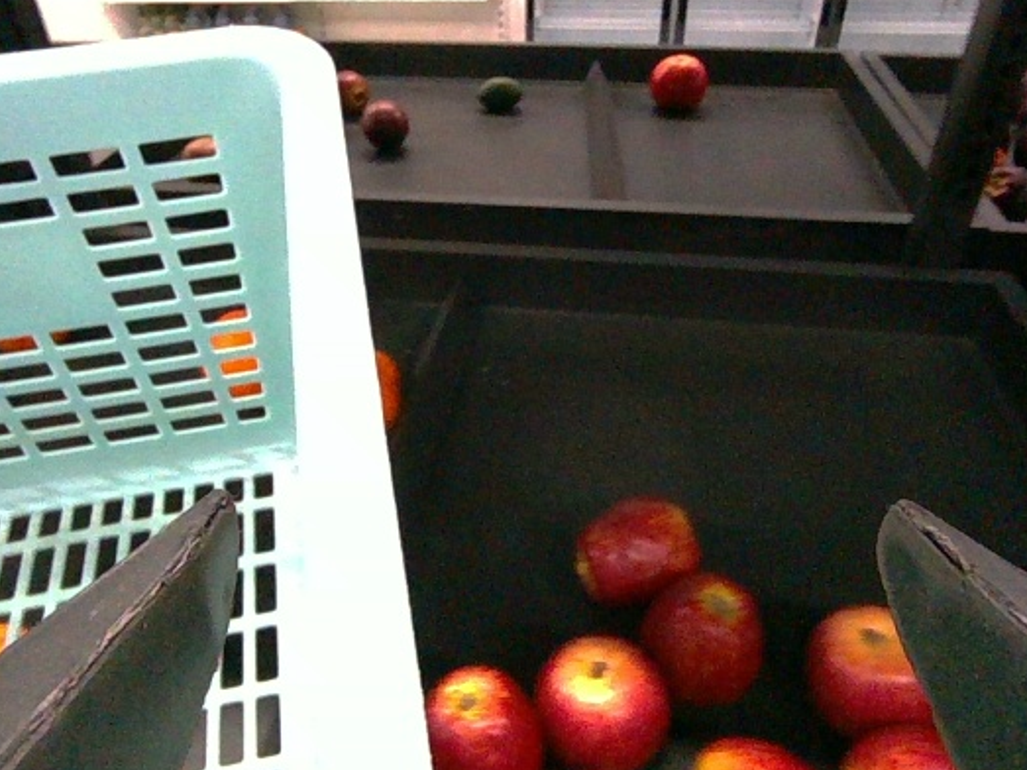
* **required jaw opening for the lone red fruit:** 0.091 m.
* **depth to the lone red fruit:** 1.219 m.
* **distance from camera to the pale turquoise basket:** 0.314 m.
